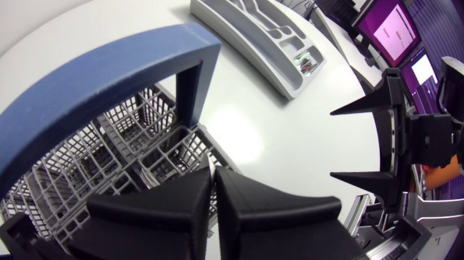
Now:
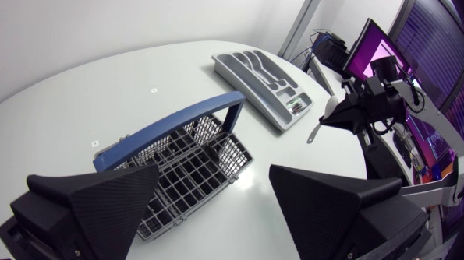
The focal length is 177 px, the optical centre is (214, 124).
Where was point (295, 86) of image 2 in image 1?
[303, 37]
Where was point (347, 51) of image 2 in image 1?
[356, 8]
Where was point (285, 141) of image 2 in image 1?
[293, 114]
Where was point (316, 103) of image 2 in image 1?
[328, 62]
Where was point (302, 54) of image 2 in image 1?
[303, 3]
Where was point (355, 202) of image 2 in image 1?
on the gripper
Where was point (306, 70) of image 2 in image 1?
[307, 22]
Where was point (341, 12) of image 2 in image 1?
out of view
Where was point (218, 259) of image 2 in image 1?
out of view
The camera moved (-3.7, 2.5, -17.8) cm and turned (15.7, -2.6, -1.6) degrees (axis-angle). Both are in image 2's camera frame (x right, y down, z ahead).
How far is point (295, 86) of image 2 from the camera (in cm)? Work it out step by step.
Match in image 1: (303, 37)
Lens distortion: too large to triangulate
Estimated depth ~ 67.1 cm
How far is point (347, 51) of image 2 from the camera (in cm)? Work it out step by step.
Match in image 1: (356, 8)
Lens distortion: too large to triangulate
Estimated depth ~ 101.2 cm
